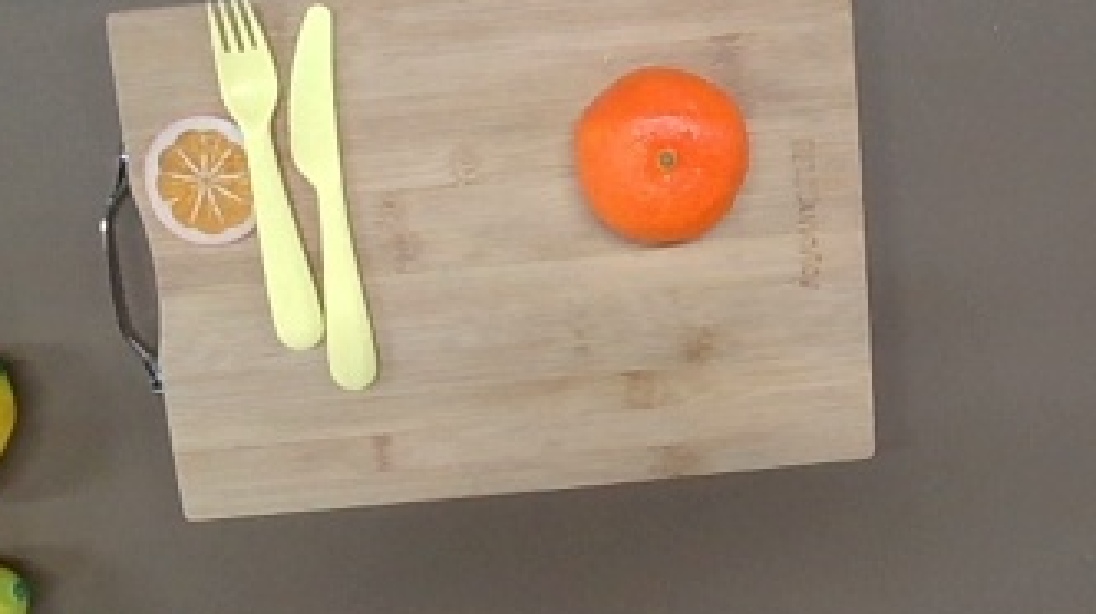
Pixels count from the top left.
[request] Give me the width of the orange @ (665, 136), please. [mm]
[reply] 71 mm
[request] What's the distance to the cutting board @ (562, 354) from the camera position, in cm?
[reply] Looks like 59.4 cm.
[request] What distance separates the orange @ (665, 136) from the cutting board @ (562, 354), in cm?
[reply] It's about 12.6 cm.
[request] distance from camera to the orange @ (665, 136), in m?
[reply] 0.523 m, roughly.
